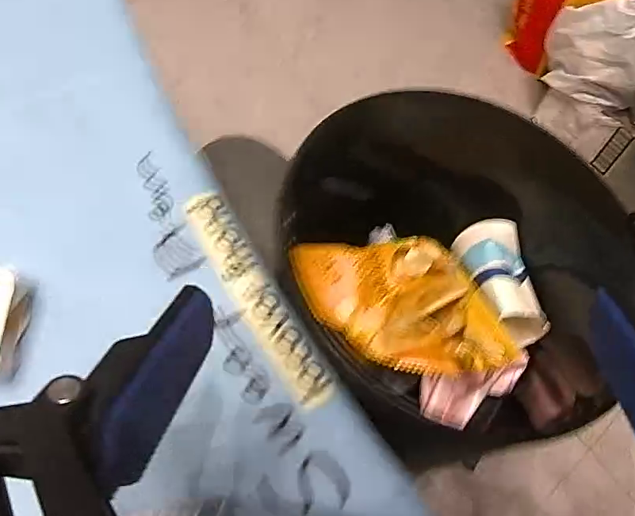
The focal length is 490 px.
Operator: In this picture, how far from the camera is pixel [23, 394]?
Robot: Approx. 6.7 inches
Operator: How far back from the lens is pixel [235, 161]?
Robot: Approx. 18.1 inches
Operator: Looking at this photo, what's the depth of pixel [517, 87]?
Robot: Approx. 40.3 inches
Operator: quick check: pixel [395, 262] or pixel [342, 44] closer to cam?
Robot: Pixel [395, 262]
